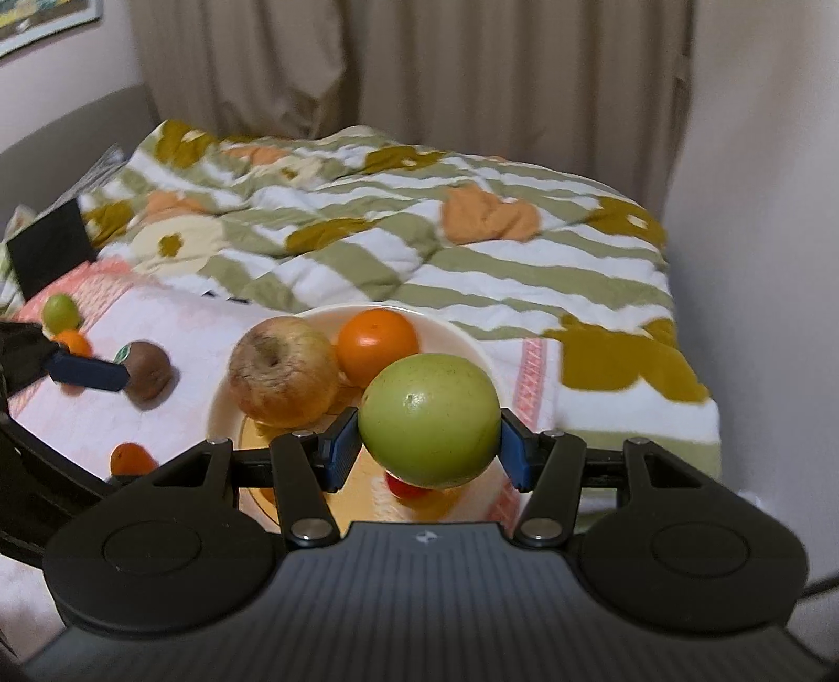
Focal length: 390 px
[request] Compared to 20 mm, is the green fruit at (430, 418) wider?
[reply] Yes
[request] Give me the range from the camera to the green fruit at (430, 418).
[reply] Roughly 0.114 m
